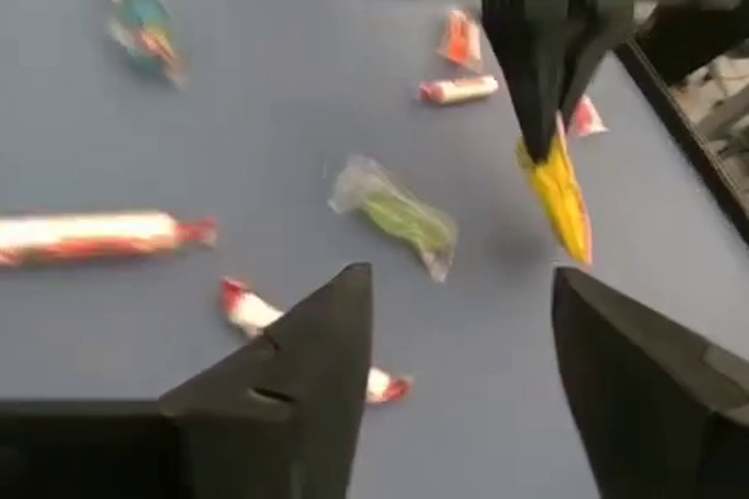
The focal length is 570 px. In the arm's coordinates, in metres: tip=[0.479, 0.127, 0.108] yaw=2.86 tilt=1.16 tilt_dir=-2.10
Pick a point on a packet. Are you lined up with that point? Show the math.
Packet: at (559, 201)
Where the gripper would land if it went straight down: (277, 454)
Gap right in the image ≈ 0.108 m
Gap up in the image ≈ 0.122 m
Image right, in the arm's axes = (cos(yaw), sin(yaw)) = (cos(2.86), sin(2.86)) = (-0.961, 0.278)
Image up, in the arm's axes = (-sin(yaw), cos(yaw)) = (-0.278, -0.961)
Move = gap right × image right + gap up × image up = 0.108 × (-0.961, 0.278) + 0.122 × (-0.278, -0.961) = (-0.138, -0.087) m
Target = tip + move = (0.479, 0.127) + (-0.138, -0.087) = (0.341, 0.040) m
Length of the move = √((-0.138)² + (-0.087)²) = 0.163 m
Lined up (within 0.02 m)? 0.163 ≥ 0.02, so no
